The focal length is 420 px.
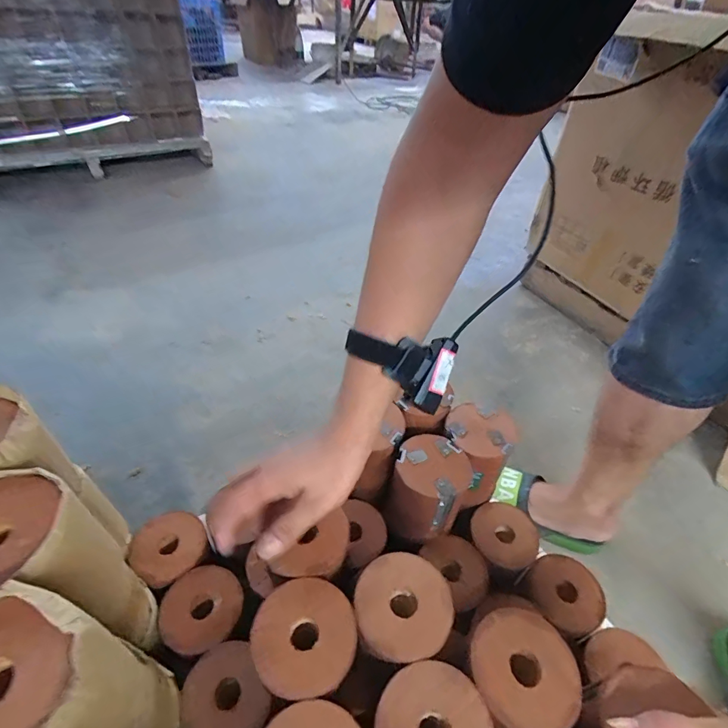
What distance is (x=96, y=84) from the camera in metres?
1.43

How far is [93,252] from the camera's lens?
4.211 feet

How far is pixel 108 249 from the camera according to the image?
129.8cm

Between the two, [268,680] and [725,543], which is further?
[725,543]

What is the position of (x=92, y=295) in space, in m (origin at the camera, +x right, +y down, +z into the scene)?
(-0.760, -0.192, 1.160)

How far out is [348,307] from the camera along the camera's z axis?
1.12 metres

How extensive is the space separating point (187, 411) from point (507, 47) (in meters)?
0.82

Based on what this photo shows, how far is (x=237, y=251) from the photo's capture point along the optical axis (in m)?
1.55

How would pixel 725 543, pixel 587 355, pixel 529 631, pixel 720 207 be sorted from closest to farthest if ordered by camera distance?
pixel 529 631 < pixel 720 207 < pixel 725 543 < pixel 587 355

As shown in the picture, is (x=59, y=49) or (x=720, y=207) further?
(x=59, y=49)

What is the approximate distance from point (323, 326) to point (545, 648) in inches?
34.06

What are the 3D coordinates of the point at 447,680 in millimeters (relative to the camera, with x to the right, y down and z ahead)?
(60, 228, 299)

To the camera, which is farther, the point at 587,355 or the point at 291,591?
the point at 587,355

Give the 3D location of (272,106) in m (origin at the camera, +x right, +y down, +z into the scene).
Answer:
(-0.508, -1.433, 2.309)

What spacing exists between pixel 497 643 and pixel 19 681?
0.982 ft

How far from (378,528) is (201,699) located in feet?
0.73

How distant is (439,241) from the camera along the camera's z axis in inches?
12.62

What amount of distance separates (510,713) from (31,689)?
0.29m

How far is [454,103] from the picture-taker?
0.906 ft

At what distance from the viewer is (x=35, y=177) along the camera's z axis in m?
1.50

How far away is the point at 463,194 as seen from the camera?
30.2 cm

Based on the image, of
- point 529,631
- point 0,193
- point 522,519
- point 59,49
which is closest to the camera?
point 529,631

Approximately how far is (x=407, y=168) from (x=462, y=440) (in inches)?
11.39
